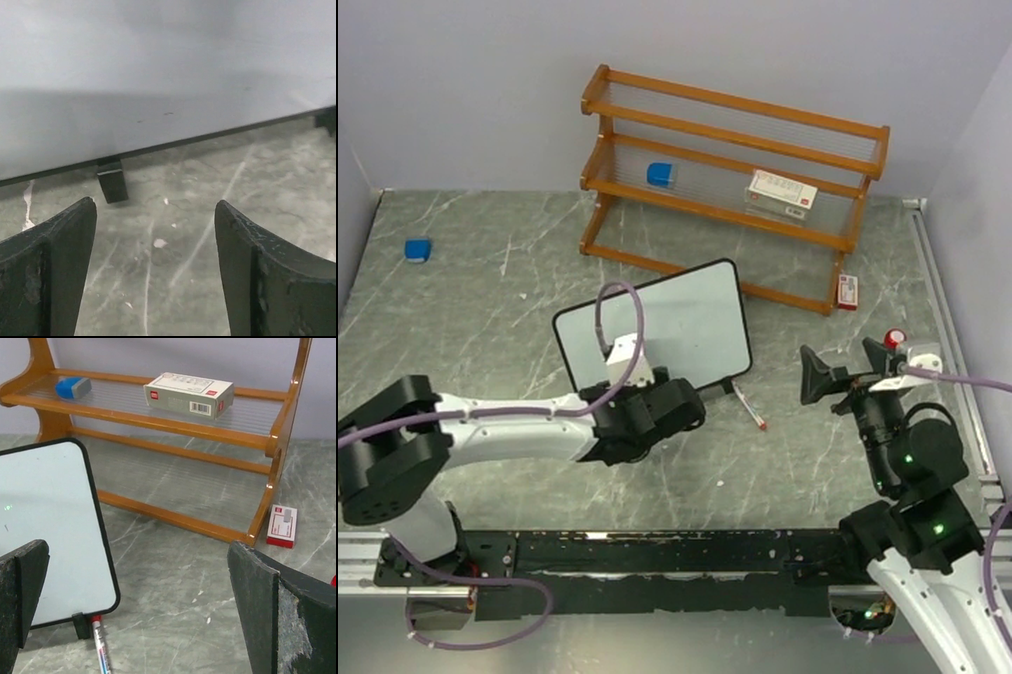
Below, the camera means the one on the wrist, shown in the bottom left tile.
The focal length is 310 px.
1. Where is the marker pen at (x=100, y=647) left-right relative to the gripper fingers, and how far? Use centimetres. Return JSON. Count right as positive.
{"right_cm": -5.2}
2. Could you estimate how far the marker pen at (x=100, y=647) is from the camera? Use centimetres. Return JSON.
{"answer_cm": 36.3}
